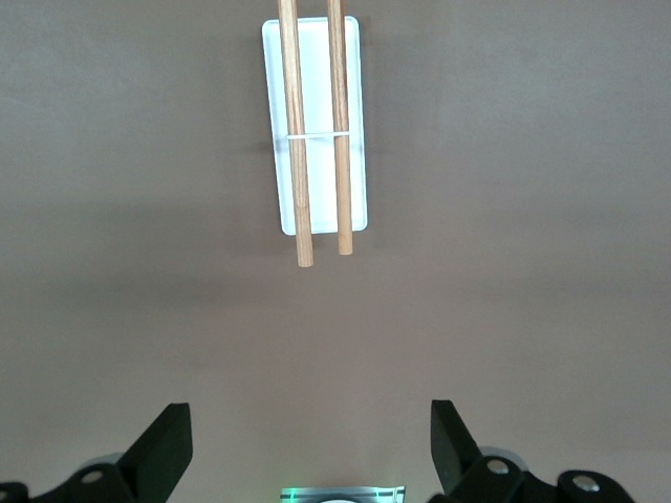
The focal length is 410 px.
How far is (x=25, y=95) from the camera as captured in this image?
17.54 inches

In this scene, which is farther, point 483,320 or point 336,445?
point 336,445

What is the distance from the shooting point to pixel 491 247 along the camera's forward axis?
521 millimetres

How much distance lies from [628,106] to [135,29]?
570 millimetres

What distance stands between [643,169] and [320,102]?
1.339 feet

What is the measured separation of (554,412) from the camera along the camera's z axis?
1.953ft

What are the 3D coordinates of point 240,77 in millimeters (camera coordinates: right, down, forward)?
(-110, -200, 452)

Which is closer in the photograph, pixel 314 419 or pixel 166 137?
pixel 166 137

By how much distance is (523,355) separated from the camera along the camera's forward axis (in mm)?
567

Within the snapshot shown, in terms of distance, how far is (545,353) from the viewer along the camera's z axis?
56.7 centimetres

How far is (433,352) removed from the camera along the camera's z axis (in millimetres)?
559

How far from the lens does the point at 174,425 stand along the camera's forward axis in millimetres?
135

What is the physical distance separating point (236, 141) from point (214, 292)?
190 mm

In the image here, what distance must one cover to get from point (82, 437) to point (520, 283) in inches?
25.25

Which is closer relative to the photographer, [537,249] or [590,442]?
[537,249]

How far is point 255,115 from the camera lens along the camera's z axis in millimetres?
464

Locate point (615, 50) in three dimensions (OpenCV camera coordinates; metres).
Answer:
(0.318, -0.236, 0.463)

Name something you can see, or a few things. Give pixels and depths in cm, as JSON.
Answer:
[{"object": "rack", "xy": [315, 136], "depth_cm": 35.4}]
